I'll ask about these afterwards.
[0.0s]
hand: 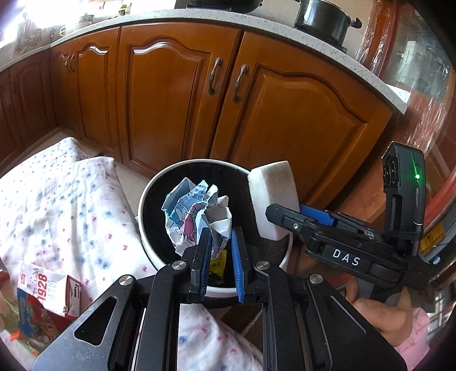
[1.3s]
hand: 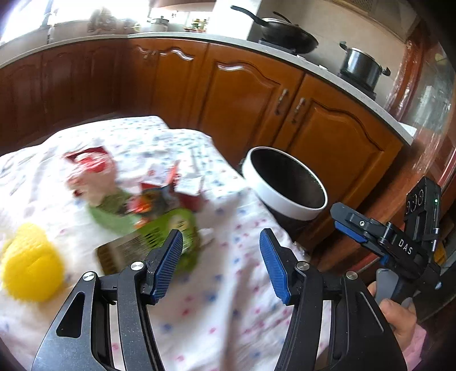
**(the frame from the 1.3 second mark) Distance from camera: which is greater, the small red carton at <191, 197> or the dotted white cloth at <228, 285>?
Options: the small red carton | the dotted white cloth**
the small red carton

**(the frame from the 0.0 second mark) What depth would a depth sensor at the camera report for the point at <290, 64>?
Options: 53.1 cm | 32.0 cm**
32.0 cm

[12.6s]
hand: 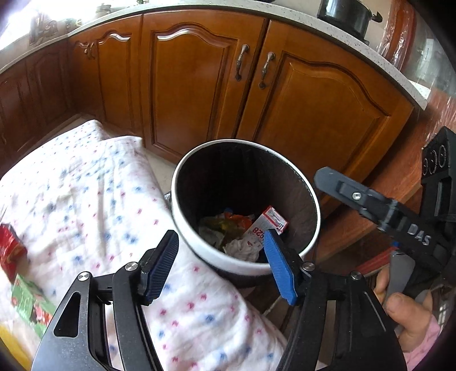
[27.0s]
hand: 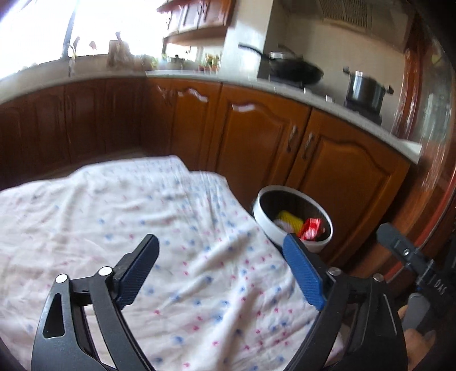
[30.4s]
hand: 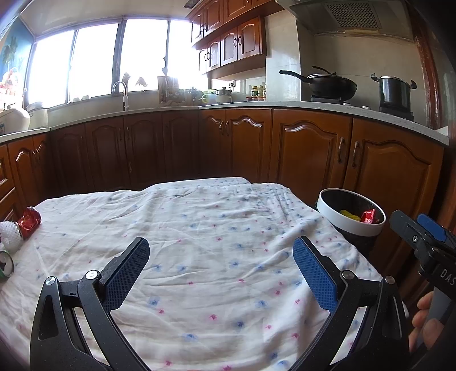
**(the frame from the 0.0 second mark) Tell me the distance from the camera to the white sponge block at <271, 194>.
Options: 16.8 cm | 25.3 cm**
16.8 cm

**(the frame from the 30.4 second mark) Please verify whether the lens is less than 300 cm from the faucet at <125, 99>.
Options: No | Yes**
Yes

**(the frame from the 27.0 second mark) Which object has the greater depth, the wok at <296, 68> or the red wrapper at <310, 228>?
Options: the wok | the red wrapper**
the wok

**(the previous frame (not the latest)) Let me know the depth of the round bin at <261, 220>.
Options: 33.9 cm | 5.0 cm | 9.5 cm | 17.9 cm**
33.9 cm

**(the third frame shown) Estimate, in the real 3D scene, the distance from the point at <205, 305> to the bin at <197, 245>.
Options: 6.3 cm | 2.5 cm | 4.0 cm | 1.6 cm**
6.3 cm

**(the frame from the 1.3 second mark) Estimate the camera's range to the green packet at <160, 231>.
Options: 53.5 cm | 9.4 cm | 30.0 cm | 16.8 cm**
16.8 cm

